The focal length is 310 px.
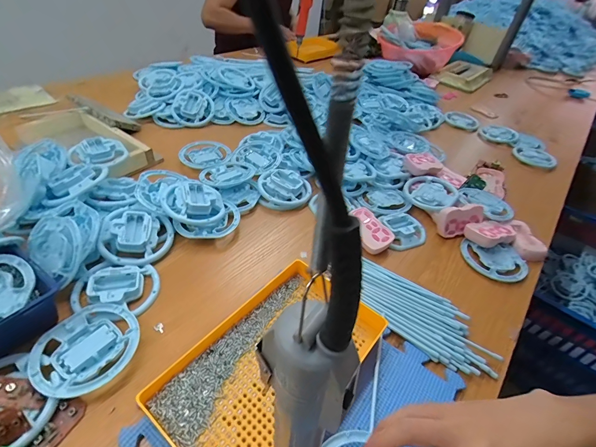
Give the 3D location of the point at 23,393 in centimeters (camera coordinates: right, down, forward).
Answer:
(-27.7, 17.2, 31.7)

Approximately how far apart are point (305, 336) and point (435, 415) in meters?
0.202

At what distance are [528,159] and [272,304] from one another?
0.838 meters

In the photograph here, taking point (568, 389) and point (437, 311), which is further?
point (568, 389)

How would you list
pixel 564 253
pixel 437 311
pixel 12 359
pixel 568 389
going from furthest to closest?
pixel 564 253 → pixel 568 389 → pixel 437 311 → pixel 12 359

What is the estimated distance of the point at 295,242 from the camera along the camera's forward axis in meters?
0.537

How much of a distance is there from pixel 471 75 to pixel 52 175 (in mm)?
1599

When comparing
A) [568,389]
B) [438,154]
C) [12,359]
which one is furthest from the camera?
[568,389]

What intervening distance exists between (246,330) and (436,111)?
2.843 feet

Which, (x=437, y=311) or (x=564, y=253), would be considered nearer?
(x=437, y=311)

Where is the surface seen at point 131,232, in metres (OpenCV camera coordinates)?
(-0.248, 0.014, 0.470)

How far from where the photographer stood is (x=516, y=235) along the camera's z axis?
572 millimetres

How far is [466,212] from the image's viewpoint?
0.572 m

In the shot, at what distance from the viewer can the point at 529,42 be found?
1752 millimetres

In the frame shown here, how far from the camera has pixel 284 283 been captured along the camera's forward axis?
437 mm

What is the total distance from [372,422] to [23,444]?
1.096ft

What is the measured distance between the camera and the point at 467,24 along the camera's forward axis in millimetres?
1378

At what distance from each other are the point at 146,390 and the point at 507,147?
1043mm

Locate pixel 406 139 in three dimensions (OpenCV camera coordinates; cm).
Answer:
(27.3, -21.1, 79.3)

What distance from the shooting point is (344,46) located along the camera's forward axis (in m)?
1.466

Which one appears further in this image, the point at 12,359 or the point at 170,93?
the point at 170,93

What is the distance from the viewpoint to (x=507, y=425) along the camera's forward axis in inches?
9.90

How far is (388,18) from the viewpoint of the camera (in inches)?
55.76
